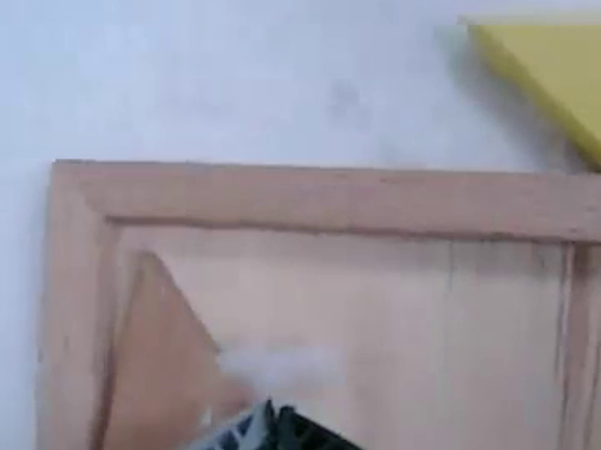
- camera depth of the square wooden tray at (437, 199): 13.8cm.
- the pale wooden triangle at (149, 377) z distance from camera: 14.5cm.
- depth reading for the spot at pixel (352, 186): 14.1cm.
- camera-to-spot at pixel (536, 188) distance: 13.6cm.
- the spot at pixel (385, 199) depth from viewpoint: 14.0cm.
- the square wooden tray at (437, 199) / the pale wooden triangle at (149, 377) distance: 6.4cm.
